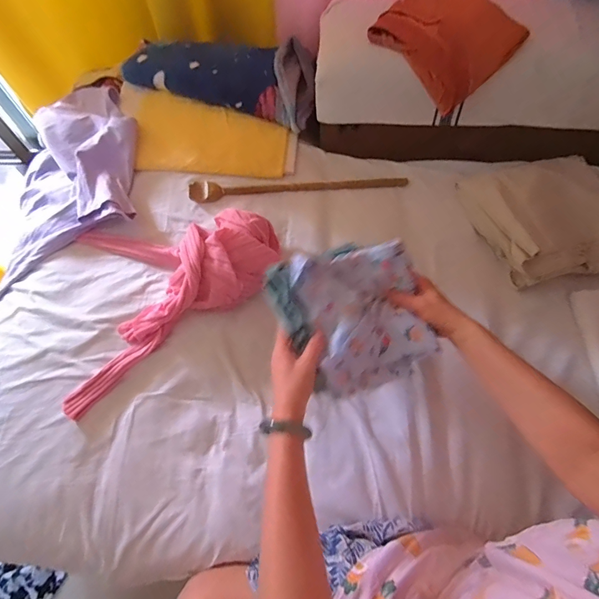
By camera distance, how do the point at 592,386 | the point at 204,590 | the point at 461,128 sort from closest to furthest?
the point at 204,590 < the point at 592,386 < the point at 461,128

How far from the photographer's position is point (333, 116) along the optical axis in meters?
0.76

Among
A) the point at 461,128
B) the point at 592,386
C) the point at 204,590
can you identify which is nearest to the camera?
the point at 204,590

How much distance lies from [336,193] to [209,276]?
330mm

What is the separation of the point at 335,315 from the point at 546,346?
45.3 centimetres

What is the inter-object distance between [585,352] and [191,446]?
710 mm

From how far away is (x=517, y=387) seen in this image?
464 mm

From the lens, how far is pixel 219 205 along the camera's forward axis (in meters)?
0.73

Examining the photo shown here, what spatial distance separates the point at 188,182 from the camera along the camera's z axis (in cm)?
73.8

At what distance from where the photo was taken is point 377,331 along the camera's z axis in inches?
20.68

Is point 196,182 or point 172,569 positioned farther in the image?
point 196,182

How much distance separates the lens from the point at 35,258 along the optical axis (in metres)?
0.68

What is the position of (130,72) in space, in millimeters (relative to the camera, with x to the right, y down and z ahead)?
(-374, -503, 800)

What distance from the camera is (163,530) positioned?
53.5cm

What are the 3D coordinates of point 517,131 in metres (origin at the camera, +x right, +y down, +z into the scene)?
(0.438, -0.338, 0.728)

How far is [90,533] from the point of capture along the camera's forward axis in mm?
520

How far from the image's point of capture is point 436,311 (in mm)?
521

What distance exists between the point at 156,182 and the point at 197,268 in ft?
0.88

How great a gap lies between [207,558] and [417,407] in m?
0.40

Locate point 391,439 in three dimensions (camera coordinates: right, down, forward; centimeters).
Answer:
(15.1, 22.9, 59.2)

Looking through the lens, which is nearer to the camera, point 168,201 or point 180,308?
point 180,308

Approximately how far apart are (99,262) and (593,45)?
1.08 m

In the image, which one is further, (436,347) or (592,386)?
(592,386)
